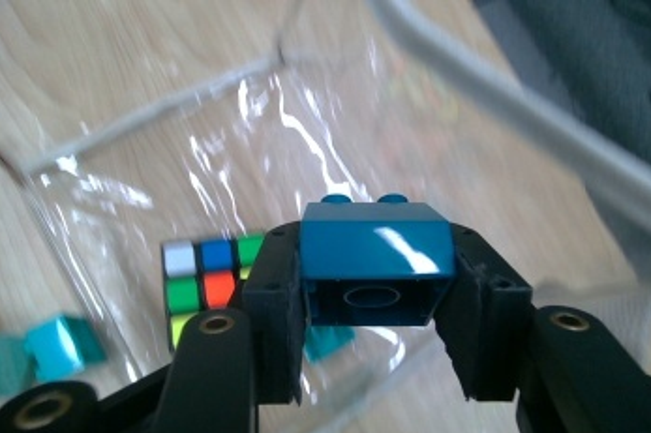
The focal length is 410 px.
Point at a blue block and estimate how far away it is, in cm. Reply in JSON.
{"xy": [62, 347], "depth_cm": 20.9}
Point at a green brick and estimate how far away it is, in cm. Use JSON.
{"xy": [182, 285], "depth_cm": 20.4}
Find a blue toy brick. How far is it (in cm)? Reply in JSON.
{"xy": [214, 248], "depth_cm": 21.1}
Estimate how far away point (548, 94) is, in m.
1.184
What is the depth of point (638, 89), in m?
1.258
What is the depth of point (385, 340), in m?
0.274
